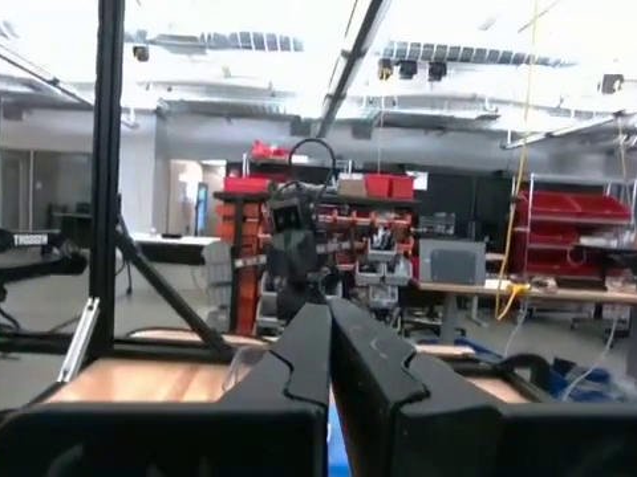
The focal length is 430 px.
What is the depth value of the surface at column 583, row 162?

195.8 inches.

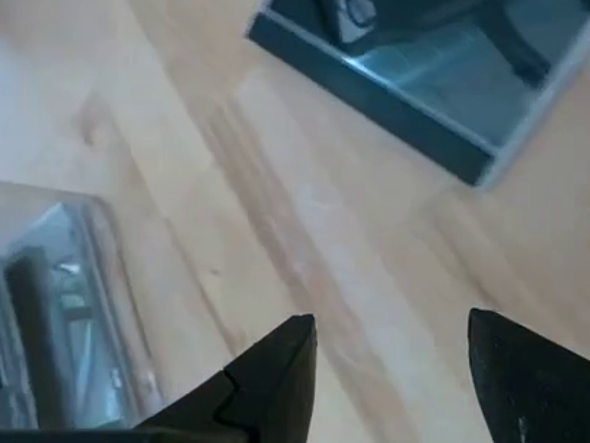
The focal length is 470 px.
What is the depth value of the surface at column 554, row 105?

5.6 inches.

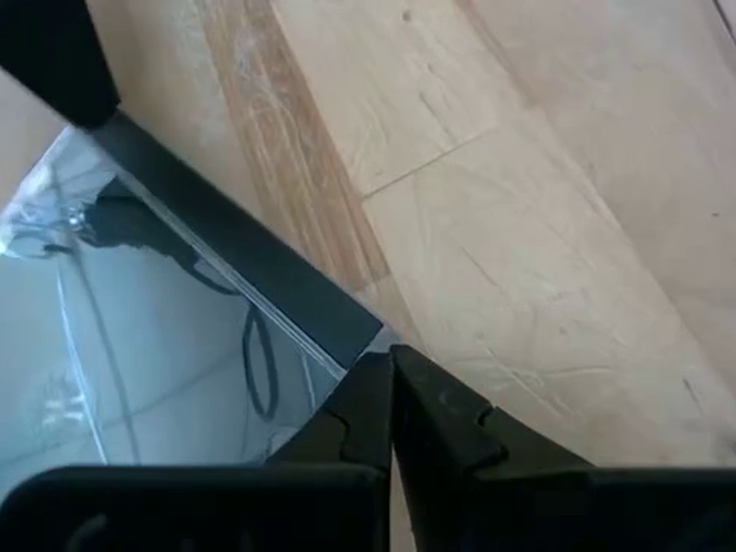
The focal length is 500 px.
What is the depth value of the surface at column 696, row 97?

3.9 inches.

